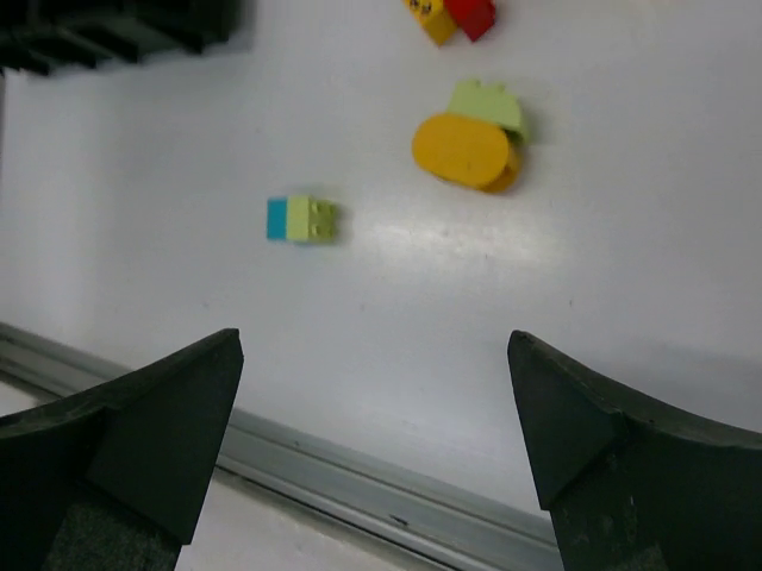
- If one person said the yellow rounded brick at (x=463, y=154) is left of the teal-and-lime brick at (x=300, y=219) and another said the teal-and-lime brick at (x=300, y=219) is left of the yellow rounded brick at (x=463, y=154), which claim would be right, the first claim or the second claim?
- The second claim
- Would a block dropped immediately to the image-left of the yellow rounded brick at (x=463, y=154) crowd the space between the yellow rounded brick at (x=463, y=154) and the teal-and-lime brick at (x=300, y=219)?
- Yes
